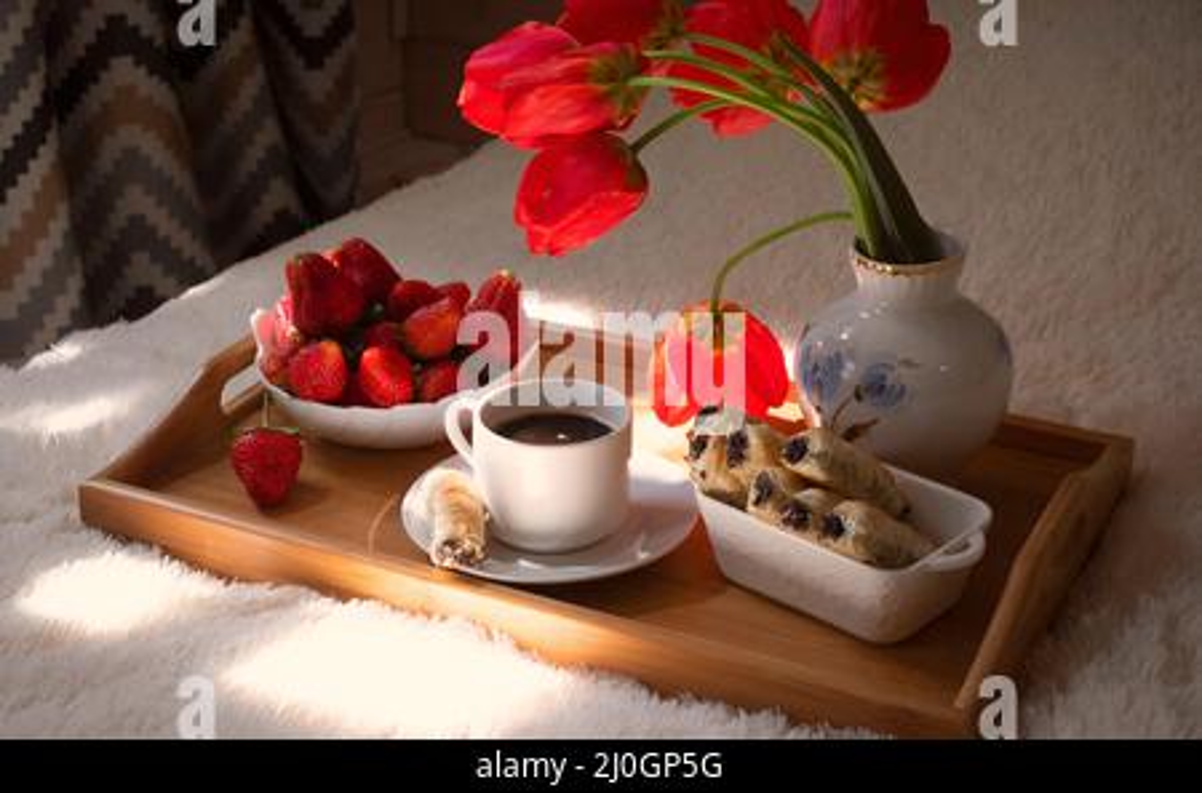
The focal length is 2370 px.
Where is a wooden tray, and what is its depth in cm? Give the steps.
Pixel: (642, 604)
Endpoints: (81, 508), (1051, 612)
Size in the image = sqrt((1051 - 81)**2 + (612 - 508)**2) = 976 px
Physical size ~ 49.2 cm
Depth = focal length * physical size / size in the image = 2370 * 49.2 / 976 = 119.5 cm
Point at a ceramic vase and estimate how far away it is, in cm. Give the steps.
Pixel: (906, 364)
Endpoints: (853, 252), (973, 452)
Size in the image = sqrt((973 - 853)**2 + (452 - 252)**2) = 233 px
Physical size ~ 12.3 cm
Depth = focal length * physical size / size in the image = 2370 * 12.3 / 233 = 125.1 cm
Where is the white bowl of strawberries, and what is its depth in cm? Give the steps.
Pixel: (383, 345)
Endpoints: (257, 356), (532, 340)
Size in the image = sqrt((532 - 257)**2 + (356 - 340)**2) = 275 px
Physical size ~ 15.6 cm
Depth = focal length * physical size / size in the image = 2370 * 15.6 / 275 = 134.4 cm
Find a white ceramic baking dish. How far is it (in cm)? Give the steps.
Pixel: (850, 578)
Endpoints: (719, 567), (984, 554)
Size in the image = sqrt((984 - 719)**2 + (567 - 554)**2) = 265 px
Physical size ~ 12.9 cm
Depth = focal length * physical size / size in the image = 2370 * 12.9 / 265 = 115.4 cm
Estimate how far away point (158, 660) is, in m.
1.17
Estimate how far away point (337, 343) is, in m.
1.35
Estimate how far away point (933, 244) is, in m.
1.25
